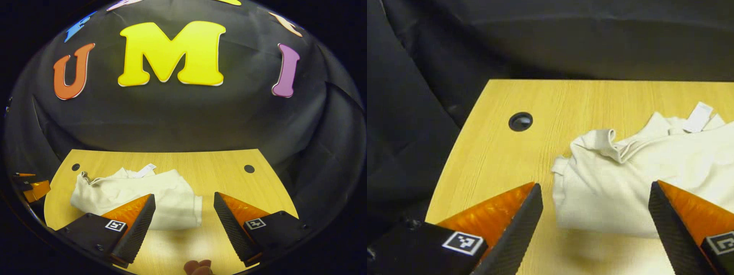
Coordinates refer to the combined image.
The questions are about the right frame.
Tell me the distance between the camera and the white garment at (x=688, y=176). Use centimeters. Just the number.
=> 30.6
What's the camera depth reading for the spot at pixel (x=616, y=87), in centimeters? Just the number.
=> 49.1
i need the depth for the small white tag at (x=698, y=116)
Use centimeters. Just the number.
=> 38.8
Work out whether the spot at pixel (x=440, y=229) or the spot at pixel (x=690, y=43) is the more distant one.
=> spot at pixel (x=690, y=43)
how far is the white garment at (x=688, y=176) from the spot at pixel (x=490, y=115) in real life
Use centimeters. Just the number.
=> 41.8
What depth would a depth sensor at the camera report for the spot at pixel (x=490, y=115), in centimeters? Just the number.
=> 51.1
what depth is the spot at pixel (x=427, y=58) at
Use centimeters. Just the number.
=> 60.5
